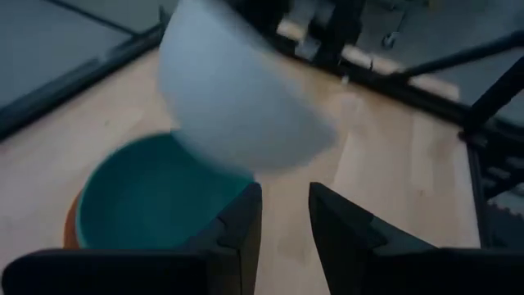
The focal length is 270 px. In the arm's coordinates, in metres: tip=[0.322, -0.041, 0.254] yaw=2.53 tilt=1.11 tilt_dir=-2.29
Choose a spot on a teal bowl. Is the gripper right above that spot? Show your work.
Teal bowl: at (156, 201)
Spot straight below the gripper: below the image
Gap right in the image ~ -0.086 m
Gap up in the image ~ 0.083 m
Image right, in the arm's axes = (cos(yaw), sin(yaw)) = (cos(2.53), sin(2.53)) = (-0.819, 0.574)
Image up, in the arm's axes = (-sin(yaw), cos(yaw)) = (-0.574, -0.819)
Move = gap right * image right + gap up * image up = -0.086 * (-0.819, 0.574) + 0.083 * (-0.574, -0.819) = (0.023, -0.117) m
New position = tip + move = (0.322, -0.041) + (0.023, -0.117) = (0.345, -0.158) m
Length of the move = sqrt(0.023**2 + (-0.117)**2) = 0.119 m
Lined up (within 0.02 m)? 0.119 >= 0.02, so no
